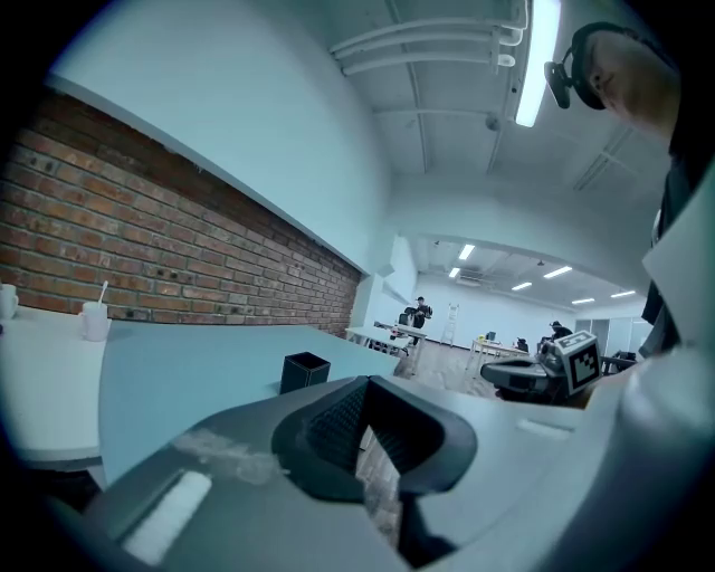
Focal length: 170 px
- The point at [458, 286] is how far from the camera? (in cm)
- 515.9 centimeters.
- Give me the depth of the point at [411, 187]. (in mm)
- 2112 millimeters.
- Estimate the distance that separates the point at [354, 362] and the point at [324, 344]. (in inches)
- 9.9 inches.
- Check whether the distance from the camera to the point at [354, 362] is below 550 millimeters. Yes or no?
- No.
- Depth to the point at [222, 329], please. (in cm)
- 68.6 centimeters.
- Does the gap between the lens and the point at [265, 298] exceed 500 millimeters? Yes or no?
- Yes.
